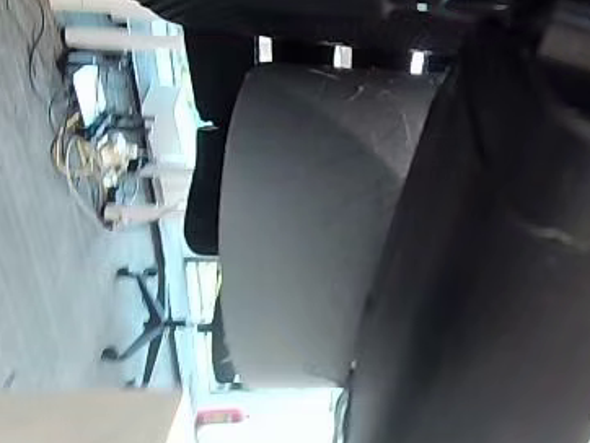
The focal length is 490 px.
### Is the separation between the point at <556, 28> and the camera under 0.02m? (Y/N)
N

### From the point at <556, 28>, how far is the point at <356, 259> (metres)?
0.056

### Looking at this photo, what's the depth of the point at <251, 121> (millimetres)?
103

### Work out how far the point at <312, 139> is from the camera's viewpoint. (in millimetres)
98

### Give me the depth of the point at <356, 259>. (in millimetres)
96

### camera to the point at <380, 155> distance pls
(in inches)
3.7

